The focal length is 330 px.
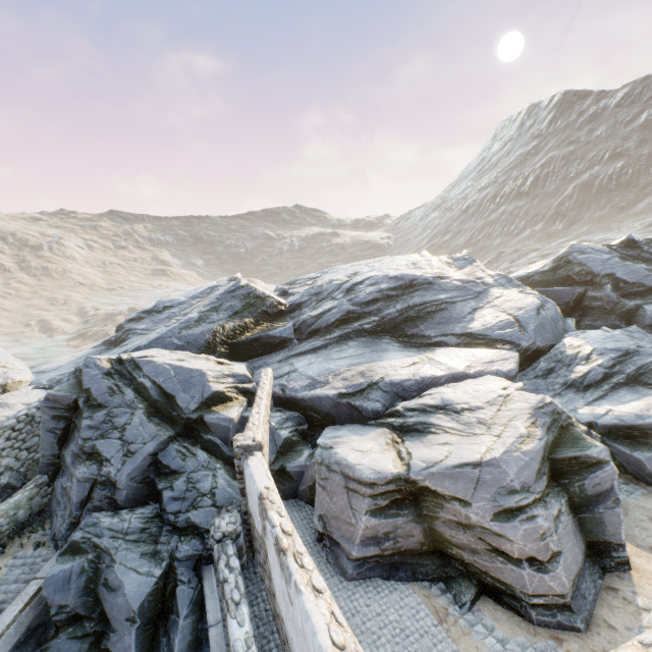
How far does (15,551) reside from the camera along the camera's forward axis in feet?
30.5

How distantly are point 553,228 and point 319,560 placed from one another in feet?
276

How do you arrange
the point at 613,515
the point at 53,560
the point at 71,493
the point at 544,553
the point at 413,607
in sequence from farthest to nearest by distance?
the point at 71,493
the point at 53,560
the point at 613,515
the point at 413,607
the point at 544,553

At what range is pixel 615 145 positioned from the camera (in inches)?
2832

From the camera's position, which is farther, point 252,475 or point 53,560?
point 53,560

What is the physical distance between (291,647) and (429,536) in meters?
3.74

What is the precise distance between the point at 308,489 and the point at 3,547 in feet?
28.9

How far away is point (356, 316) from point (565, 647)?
42.6 ft

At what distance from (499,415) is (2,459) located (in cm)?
1542

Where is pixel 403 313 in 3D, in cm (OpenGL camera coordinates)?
(399, 65, -1669)

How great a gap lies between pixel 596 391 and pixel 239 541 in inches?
516

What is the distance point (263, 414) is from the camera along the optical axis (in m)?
10.1

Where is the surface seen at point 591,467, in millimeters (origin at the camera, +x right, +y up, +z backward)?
(6255, -3326, -7684)

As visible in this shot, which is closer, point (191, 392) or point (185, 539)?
point (185, 539)

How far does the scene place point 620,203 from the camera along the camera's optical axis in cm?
6488

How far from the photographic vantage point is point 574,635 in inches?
250

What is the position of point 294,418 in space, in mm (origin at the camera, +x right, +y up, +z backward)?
(-1170, -3471, -12273)

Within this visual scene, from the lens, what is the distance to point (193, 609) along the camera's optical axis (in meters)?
8.02

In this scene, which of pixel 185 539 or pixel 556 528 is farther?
pixel 185 539

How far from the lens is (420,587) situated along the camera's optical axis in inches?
294

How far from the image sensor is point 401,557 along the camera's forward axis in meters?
7.83

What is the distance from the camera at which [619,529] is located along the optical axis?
757 cm

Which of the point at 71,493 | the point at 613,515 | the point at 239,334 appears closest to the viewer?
the point at 613,515
